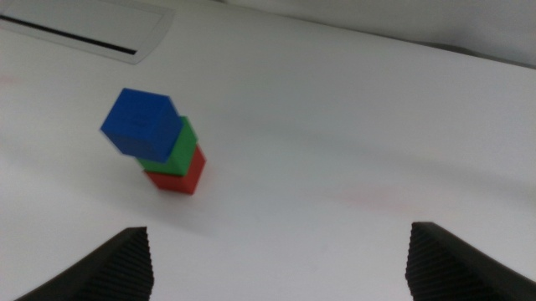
Operator: is a 5 inches opening between the fingers wide enough for the small solid royal-blue cube @ 142,125?
Robot: Yes
Operator: From the small solid royal-blue cube @ 142,125 to the small solid bright-green cube @ 176,167: what is the 3D move in camera-relative left/right, up/down and forward/back? I need it in inches.
Robot: right: 0.7, then down: 1.7, then forward: 2.3
